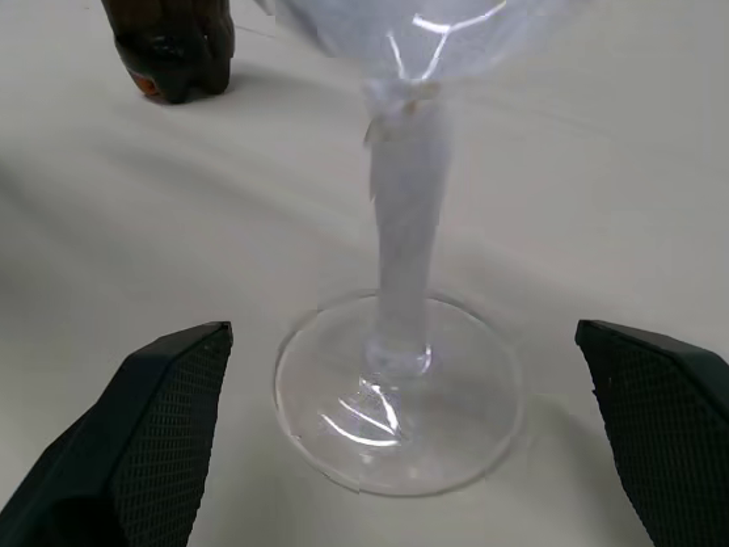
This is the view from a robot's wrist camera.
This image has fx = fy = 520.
Given point x=251, y=223 and point x=337, y=434, the farther one from the lens is point x=251, y=223.
The depth gap between point x=173, y=437 and the farther point x=142, y=92 is 266 millimetres.
Along the camera's viewing axis, point x=199, y=358 is 83 millimetres out.
Seen from the camera, point x=670, y=503 lies at a depth of 73 millimetres.
The actual distance between point x=670, y=503 and point x=337, y=434 is close to 81 millimetres.
The range from the camera to point x=525, y=445 is 134 millimetres.
The distance separating point x=173, y=437 and point x=199, y=358 is roughly 16 millimetres.
The segment joining point x=251, y=223 and point x=142, y=92 has a length of 181 millimetres.
